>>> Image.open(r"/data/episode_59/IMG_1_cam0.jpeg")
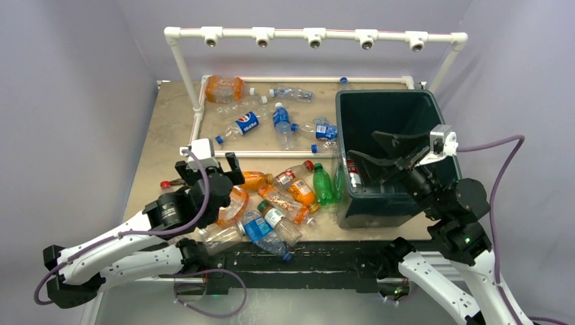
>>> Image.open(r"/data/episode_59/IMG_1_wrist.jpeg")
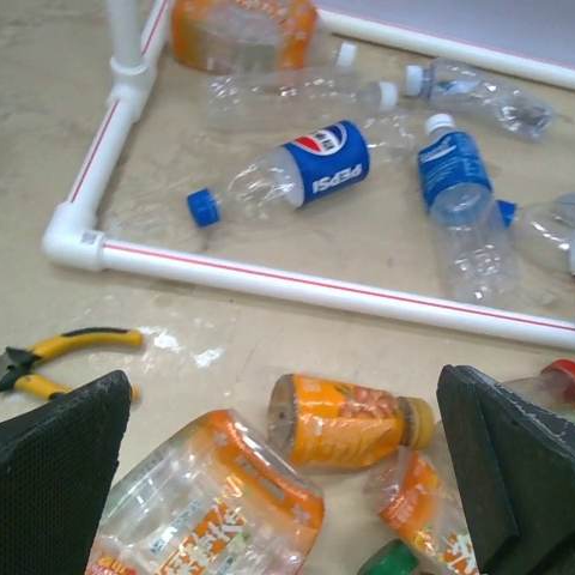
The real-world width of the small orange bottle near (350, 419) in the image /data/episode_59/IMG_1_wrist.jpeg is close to 6 cm.
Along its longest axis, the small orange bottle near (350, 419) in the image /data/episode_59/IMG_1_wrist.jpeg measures 12 cm.
